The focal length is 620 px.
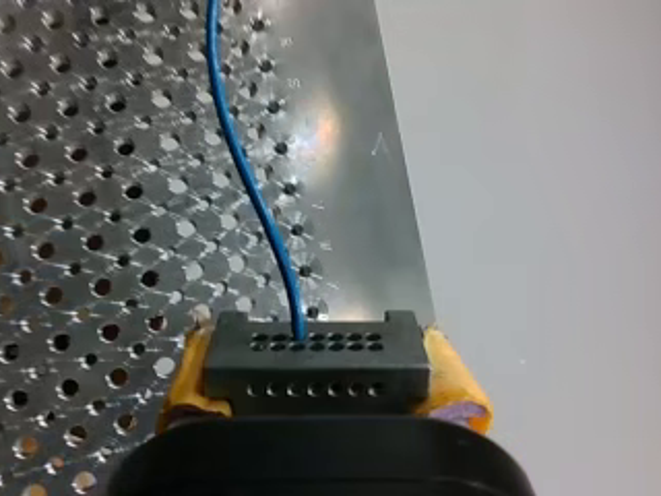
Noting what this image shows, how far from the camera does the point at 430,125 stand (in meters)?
0.33

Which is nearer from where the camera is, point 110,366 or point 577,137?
point 110,366

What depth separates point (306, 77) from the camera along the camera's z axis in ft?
0.99

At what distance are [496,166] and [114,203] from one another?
0.638ft

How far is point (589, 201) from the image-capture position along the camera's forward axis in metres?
0.35

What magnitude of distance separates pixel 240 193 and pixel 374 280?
7.6cm

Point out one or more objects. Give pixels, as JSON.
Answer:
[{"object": "blue cable", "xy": [253, 195]}, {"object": "black connector", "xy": [317, 364]}]

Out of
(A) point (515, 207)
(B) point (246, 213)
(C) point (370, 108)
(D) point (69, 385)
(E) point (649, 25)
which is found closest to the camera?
(D) point (69, 385)

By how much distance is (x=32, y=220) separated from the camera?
26.1cm

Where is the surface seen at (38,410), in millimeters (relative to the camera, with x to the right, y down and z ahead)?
(-121, 67, 253)

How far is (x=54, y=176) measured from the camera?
267 mm

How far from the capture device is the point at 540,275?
335 mm

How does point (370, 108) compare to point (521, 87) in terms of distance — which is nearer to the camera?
point (370, 108)

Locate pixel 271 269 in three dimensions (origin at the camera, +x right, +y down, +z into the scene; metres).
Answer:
(-0.027, 0.010, 0.287)

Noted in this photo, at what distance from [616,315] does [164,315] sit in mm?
242

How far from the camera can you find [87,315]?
0.26 m

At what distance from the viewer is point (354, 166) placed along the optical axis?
0.30 meters

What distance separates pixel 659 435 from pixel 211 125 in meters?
0.29
